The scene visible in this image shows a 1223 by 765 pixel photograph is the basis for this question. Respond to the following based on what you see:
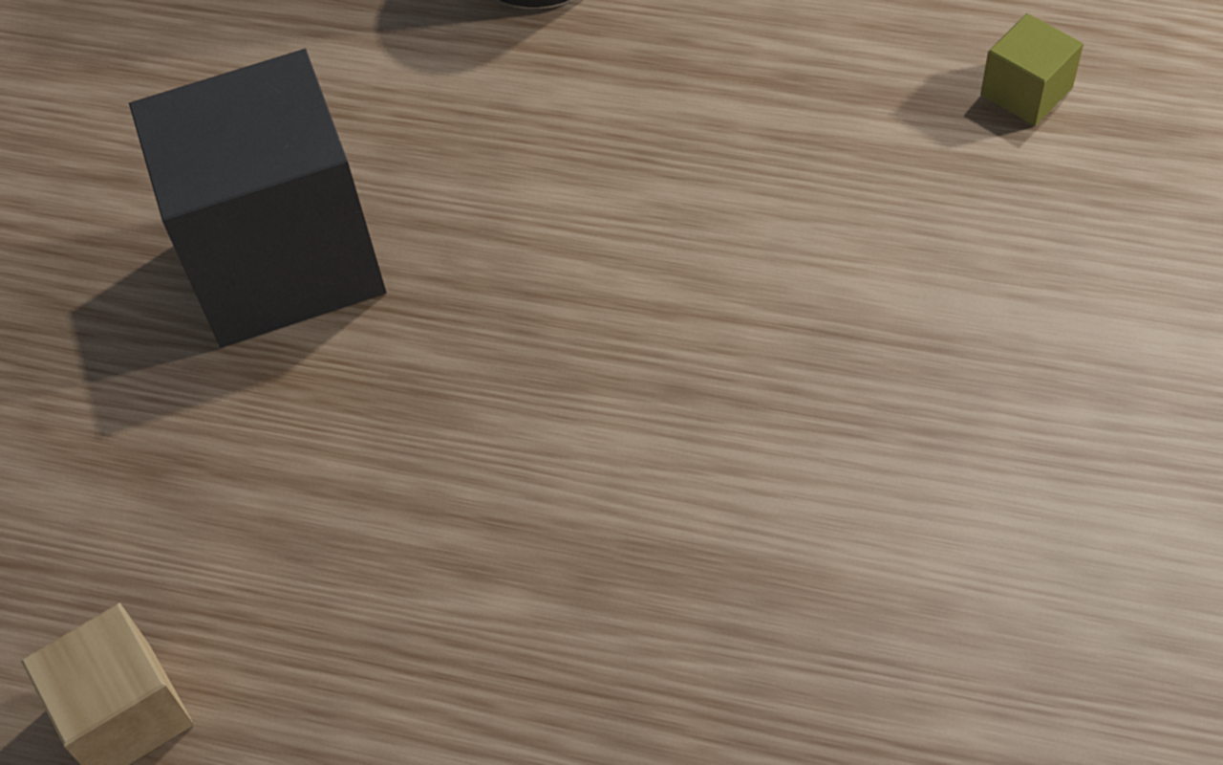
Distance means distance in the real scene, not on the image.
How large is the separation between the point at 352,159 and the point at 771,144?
0.208m

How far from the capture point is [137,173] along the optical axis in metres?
0.856

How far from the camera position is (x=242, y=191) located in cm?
71.9

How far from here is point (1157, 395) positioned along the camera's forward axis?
0.750 meters

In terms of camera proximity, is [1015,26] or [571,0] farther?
[571,0]

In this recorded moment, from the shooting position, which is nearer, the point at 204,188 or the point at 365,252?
the point at 204,188

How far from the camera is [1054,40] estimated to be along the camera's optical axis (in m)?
0.822

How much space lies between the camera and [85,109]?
2.891 feet

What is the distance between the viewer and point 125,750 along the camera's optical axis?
0.677m

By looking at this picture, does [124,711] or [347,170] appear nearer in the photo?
[124,711]

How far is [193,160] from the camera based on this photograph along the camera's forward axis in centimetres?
73.0

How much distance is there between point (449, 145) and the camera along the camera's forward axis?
0.853m

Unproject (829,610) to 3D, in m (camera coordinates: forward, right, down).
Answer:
(0.705, 0.090, 0.094)

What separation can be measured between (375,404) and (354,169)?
0.139 metres

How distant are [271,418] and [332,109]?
7.23 inches

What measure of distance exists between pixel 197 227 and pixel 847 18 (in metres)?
0.357

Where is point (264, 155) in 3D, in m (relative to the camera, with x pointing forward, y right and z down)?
(0.729, -0.148, -0.097)
